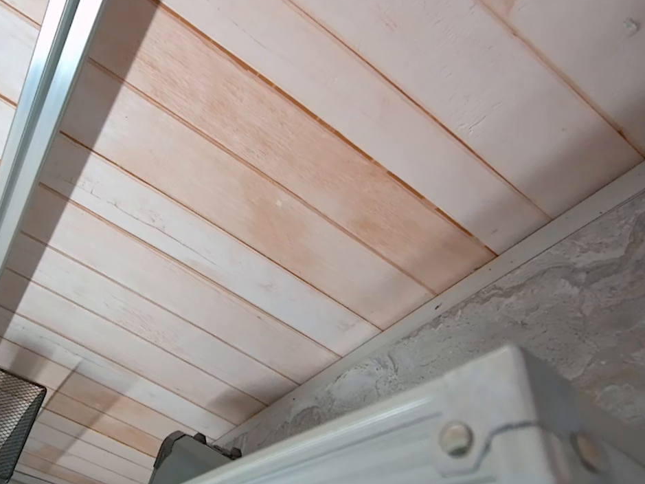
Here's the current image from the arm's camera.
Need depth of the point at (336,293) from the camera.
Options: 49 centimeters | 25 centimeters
49 centimeters
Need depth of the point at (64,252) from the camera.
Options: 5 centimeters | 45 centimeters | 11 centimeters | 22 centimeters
45 centimeters
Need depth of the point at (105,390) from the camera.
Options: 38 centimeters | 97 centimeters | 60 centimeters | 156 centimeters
60 centimeters
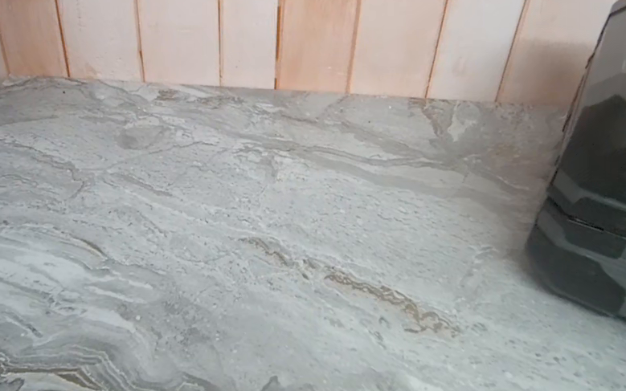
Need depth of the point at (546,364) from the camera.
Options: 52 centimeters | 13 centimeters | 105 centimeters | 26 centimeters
26 centimeters
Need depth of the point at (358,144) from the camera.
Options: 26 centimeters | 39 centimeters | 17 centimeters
39 centimeters
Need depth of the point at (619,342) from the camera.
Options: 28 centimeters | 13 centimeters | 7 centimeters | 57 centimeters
28 centimeters
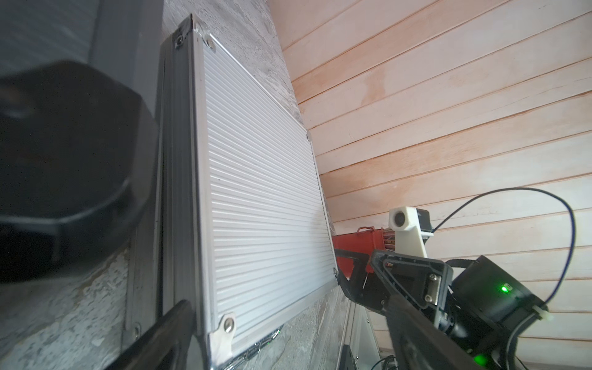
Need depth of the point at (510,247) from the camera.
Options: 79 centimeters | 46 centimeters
46 centimeters
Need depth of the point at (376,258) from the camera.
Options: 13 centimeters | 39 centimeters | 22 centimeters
22 centimeters
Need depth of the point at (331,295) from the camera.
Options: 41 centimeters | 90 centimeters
41 centimeters
